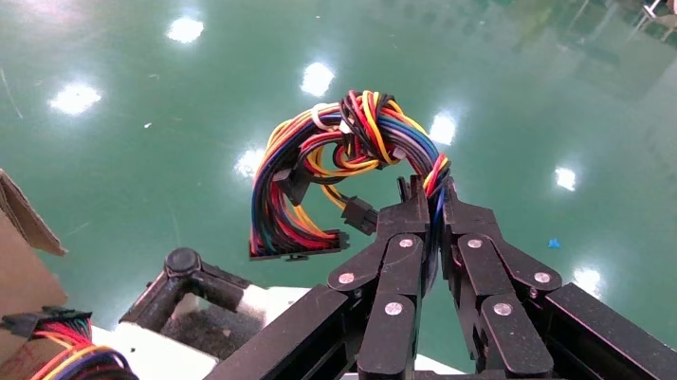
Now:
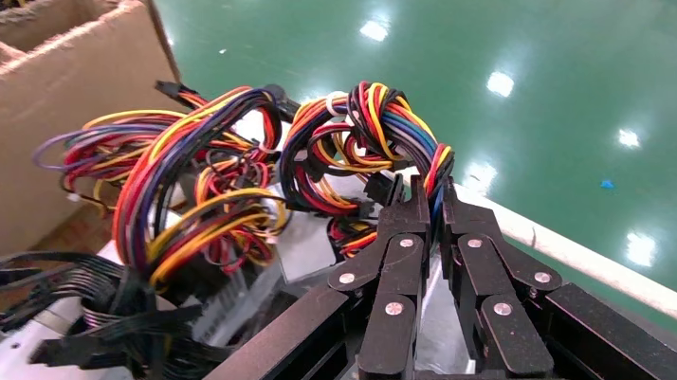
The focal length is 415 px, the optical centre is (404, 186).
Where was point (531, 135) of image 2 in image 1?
[476, 195]
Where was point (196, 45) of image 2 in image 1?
[116, 119]
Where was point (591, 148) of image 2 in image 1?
[534, 204]
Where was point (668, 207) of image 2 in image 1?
[611, 258]
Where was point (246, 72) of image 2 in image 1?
[174, 148]
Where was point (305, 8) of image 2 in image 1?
[240, 74]
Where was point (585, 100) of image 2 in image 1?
[524, 156]
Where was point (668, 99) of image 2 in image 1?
[599, 149]
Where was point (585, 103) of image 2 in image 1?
[524, 159]
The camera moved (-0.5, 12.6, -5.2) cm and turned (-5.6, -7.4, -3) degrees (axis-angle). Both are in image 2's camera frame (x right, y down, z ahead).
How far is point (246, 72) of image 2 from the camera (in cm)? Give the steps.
In image 1: (174, 148)
Lens distortion: small
Corrected for the turn = (174, 148) rotated by (5.6, 7.4, 3) degrees = (240, 100)
Parallax in y = 100 - 72 = 28 px
Pixels from centre = 100 - 186 = -86 px
Depth = (focal length * move down - pixels from centre * move ahead) / parallax = (415 * 12.6 - (-86) * (-5.2)) / 28 = (5229 - 447.2) / 28 = 4781.8 / 28 = 170.8 cm
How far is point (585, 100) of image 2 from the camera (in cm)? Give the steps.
In image 1: (524, 156)
Lens distortion: small
Corrected for the turn = (524, 156) rotated by (5.6, 7.4, 3) degrees = (589, 121)
Parallax in y = 121 - 100 = 21 px
Pixels from centre = 121 - 186 = -65 px
Depth = (focal length * move down - pixels from centre * move ahead) / parallax = (415 * 12.6 - (-65) * (-5.2)) / 21 = (5229 - 338) / 21 = 4891 / 21 = 232.9 cm
